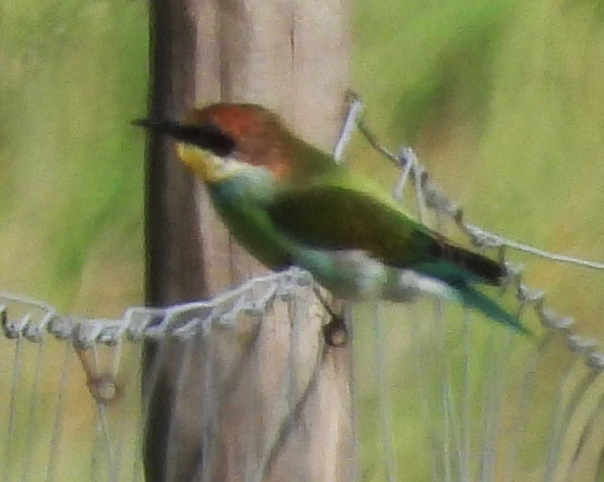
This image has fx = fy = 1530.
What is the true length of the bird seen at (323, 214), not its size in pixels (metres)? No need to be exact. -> Around 0.18 metres
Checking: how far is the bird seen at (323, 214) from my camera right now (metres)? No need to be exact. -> Around 0.63 metres
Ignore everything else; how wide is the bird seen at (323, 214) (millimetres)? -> Around 48 millimetres
